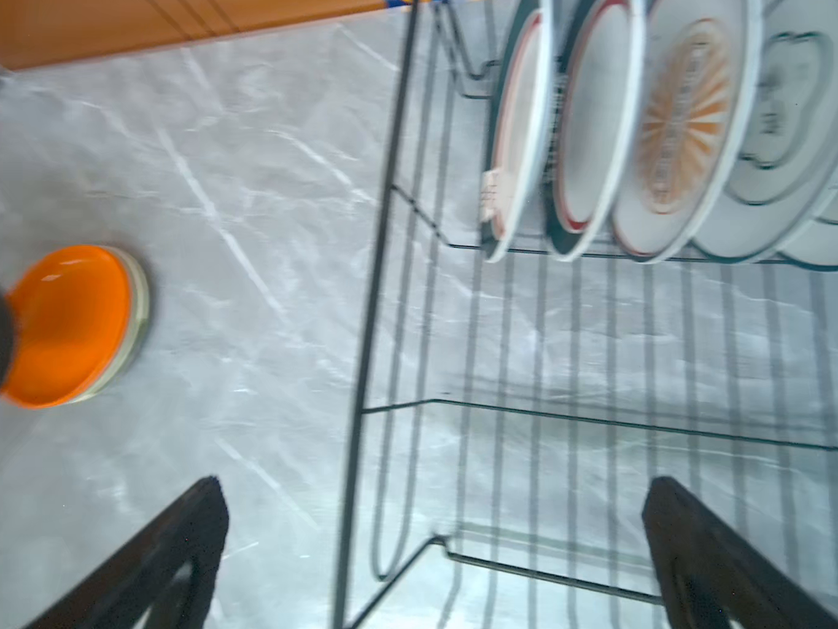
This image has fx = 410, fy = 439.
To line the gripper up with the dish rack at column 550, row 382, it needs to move 4 in right.
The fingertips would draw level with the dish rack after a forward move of 8 in.
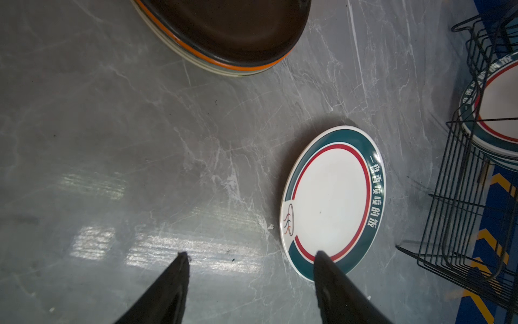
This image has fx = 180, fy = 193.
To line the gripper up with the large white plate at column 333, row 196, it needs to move 4 in right.
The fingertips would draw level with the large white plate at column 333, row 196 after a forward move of 5 in.
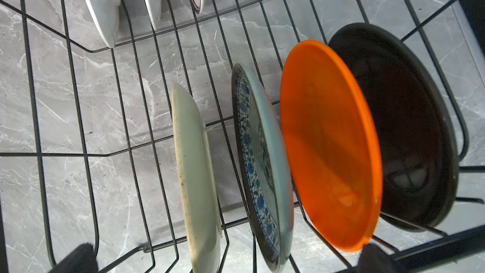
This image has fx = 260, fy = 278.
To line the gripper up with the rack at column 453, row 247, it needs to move 4 in right.
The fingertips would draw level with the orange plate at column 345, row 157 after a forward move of 4 in.
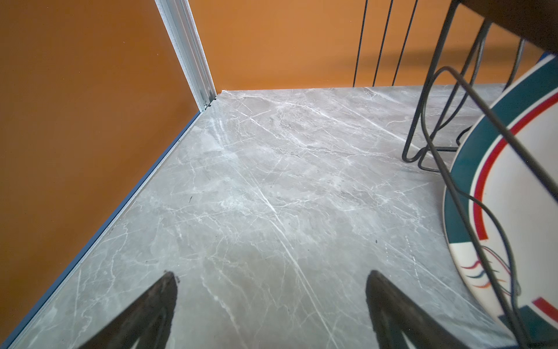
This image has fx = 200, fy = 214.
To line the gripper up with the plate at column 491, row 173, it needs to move 7 in right.
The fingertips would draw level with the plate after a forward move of 3 in.
